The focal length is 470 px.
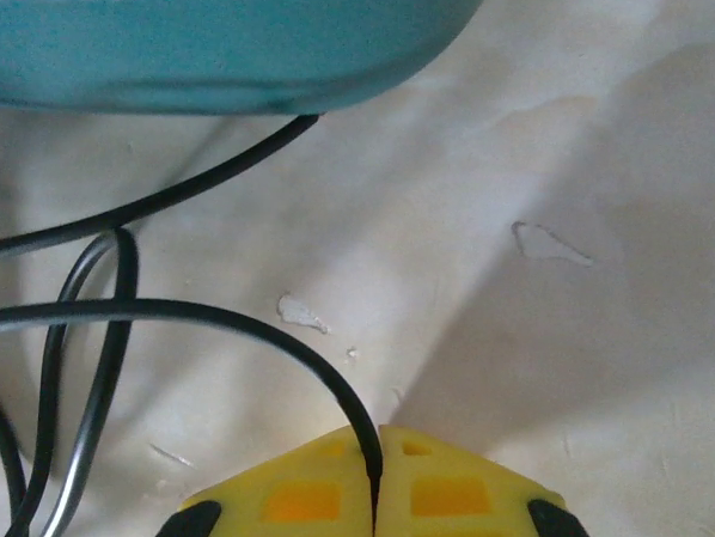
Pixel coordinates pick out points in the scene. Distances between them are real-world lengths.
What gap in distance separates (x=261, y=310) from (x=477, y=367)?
0.047 metres

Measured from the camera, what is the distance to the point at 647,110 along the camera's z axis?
0.091 m

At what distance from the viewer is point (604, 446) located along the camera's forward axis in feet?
0.293

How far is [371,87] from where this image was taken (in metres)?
0.099

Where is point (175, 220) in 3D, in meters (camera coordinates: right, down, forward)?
(-0.040, -0.011, 0.105)

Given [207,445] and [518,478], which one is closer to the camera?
[518,478]

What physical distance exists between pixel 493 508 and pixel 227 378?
0.061 metres

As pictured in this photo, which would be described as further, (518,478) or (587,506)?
(587,506)

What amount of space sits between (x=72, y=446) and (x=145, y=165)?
6.6 cm

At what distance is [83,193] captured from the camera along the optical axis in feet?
0.358

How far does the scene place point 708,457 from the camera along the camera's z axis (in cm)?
8.6

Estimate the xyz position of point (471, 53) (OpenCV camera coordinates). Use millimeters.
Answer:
(24, -45, 97)

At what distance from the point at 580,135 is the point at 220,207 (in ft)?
0.251

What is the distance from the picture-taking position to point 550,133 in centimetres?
9.4

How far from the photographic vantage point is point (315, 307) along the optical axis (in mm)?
99

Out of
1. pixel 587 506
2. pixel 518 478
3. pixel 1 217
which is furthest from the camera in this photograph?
pixel 1 217

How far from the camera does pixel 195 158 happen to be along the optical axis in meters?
0.105

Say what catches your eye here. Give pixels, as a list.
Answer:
- black cable (222, 316)
